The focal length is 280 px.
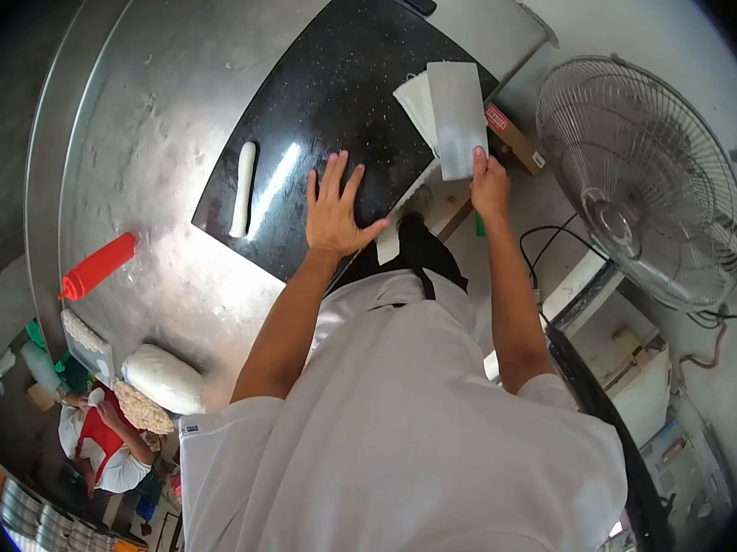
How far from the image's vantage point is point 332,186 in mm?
429

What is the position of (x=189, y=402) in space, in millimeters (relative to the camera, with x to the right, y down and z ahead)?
(-497, 348, 611)

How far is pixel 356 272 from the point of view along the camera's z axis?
48.18 inches

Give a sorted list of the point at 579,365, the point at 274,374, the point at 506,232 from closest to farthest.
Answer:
the point at 274,374 < the point at 506,232 < the point at 579,365

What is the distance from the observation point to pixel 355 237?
18.04 inches

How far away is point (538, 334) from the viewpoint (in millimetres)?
358

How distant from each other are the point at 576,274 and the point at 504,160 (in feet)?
1.622

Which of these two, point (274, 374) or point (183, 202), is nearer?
point (274, 374)

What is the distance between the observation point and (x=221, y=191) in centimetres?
44.6

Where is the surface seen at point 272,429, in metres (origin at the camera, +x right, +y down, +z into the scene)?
(-0.078, 0.126, 0.198)

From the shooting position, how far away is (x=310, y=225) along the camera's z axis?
0.464 metres

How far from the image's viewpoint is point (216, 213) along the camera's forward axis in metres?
0.464

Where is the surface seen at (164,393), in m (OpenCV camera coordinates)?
(-0.563, 0.323, 0.580)

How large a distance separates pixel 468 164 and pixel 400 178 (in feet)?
0.390

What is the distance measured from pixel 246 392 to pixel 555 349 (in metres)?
0.703

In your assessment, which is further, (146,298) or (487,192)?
(146,298)

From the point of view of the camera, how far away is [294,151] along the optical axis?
0.421 m

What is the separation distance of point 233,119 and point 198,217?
201 mm

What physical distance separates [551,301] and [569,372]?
186mm

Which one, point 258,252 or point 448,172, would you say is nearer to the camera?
point 448,172

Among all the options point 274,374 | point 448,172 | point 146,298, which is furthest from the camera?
point 146,298

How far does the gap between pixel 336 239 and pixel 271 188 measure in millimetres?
148

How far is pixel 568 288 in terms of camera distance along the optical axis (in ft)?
1.985
